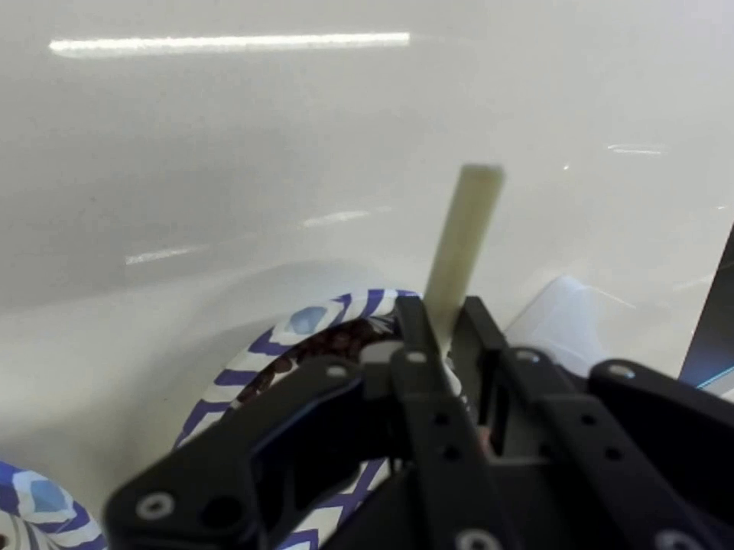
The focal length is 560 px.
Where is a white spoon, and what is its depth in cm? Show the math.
Pixel: (465, 236)
Edge pixels: (436, 249), (476, 261)
Size in the image = √((476 - 436)² + (261 - 249)²) = 42 px
Physical size ≈ 1.1 cm
Depth = focal length × physical size / size in the image = 560 × 1.1 / 42 = 14.7 cm
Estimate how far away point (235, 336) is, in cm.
23.0
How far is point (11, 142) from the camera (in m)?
0.162
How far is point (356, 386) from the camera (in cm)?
11.7
